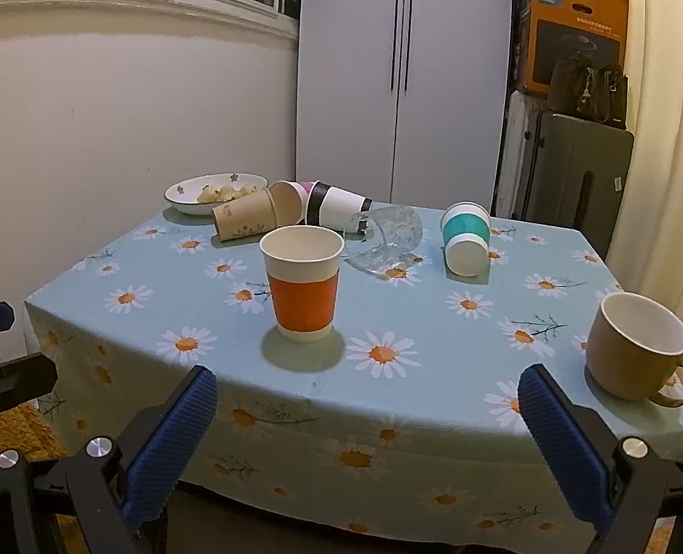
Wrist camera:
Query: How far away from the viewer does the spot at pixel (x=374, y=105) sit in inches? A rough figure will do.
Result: 65 in
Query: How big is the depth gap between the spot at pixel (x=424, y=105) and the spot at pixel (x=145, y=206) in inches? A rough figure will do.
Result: 25 in
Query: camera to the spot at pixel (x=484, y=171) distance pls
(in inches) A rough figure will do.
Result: 66 in
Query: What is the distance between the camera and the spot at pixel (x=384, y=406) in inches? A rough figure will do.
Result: 11 in
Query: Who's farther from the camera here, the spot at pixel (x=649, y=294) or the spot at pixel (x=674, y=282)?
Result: the spot at pixel (x=649, y=294)
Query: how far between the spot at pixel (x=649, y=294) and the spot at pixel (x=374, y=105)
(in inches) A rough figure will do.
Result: 57 in
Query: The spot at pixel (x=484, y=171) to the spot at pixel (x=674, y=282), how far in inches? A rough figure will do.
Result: 42 in
